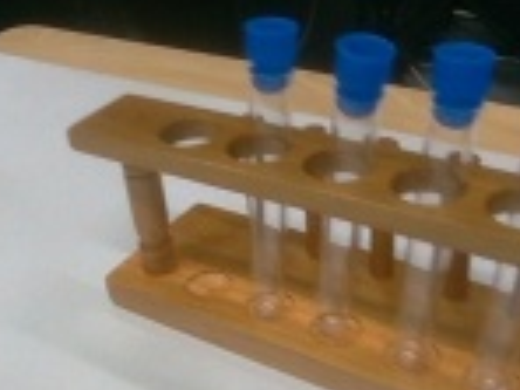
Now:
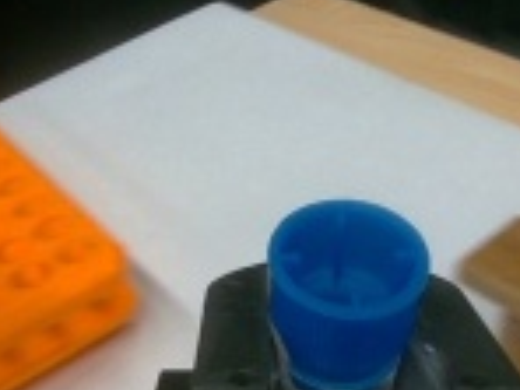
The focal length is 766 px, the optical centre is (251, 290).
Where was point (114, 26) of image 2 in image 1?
out of view
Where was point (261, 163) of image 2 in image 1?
out of view
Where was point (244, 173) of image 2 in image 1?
out of view
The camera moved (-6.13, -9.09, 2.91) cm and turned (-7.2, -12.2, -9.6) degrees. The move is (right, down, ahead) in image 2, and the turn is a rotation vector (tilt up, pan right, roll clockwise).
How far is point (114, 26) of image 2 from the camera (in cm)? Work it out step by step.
In image 1: out of view, so can't triangulate
Depth ~ 128.4 cm
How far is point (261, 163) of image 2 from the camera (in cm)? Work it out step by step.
In image 1: out of view, so can't triangulate
Depth ~ 45.1 cm
